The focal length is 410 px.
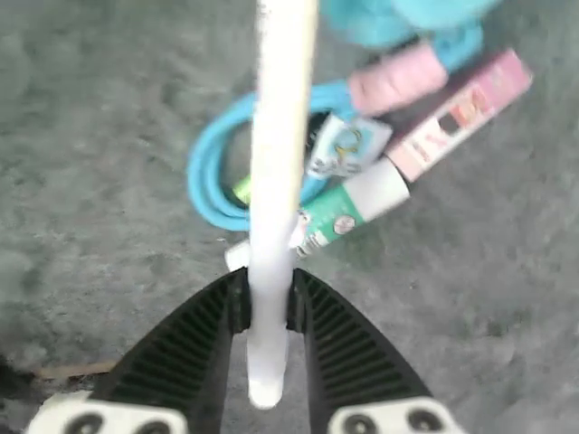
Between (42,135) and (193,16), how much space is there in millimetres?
80

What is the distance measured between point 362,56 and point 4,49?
14.3cm

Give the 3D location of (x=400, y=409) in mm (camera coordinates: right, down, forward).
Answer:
(19, 36, 76)

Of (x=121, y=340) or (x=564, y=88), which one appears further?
(x=121, y=340)

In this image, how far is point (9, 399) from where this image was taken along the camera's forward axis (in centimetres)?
21.7

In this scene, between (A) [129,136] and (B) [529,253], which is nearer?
(A) [129,136]

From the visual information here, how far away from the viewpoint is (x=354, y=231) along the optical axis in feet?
0.622

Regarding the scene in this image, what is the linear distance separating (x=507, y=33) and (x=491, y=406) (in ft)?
0.621

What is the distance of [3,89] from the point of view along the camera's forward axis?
0.165 metres

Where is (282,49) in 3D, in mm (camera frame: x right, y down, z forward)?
(-3, -39, 94)

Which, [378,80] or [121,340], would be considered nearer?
[378,80]

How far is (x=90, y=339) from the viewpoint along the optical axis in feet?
0.672

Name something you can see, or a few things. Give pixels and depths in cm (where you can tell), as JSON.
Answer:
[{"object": "blue cord", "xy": [210, 173]}, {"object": "white pen", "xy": [281, 136], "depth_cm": 10.4}]

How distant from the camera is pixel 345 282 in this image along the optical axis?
0.198 metres

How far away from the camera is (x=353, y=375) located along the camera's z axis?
9.0cm

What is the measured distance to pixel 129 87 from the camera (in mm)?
167

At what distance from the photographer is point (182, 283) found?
19.6cm

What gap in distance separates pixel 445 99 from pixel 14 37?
17.4cm
